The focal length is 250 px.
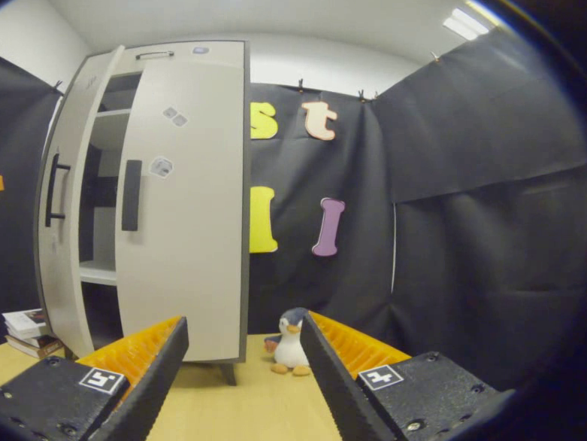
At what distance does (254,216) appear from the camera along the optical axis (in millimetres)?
1007

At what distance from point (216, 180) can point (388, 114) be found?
1.09 metres

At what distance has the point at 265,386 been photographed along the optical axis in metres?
0.56

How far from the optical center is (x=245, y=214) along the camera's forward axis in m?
0.48

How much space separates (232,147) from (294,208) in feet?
2.01

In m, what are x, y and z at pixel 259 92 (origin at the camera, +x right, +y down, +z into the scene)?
(-0.139, -0.769, 1.104)

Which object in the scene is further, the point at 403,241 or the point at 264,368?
the point at 403,241

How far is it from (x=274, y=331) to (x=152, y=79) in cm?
122.3

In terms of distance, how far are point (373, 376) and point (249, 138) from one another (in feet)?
1.69

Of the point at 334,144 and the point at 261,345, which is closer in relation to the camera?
the point at 261,345

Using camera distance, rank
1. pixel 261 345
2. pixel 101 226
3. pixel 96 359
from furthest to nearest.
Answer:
pixel 261 345
pixel 101 226
pixel 96 359

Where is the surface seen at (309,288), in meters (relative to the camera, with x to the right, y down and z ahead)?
(0.085, 0.359, 1.096)

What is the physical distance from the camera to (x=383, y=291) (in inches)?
44.31

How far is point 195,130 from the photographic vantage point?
0.45 meters

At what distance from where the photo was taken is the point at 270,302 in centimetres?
104.6

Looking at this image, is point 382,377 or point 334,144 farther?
point 334,144

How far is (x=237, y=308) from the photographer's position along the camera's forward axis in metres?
0.46

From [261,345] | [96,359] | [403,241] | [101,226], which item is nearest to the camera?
[96,359]

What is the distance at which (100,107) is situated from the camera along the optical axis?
20.49 inches

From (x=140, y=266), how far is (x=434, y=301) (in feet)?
3.50

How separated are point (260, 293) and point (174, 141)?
823 mm

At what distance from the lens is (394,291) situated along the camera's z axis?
1090 millimetres

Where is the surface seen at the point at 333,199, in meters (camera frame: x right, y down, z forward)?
(0.189, -0.108, 1.114)
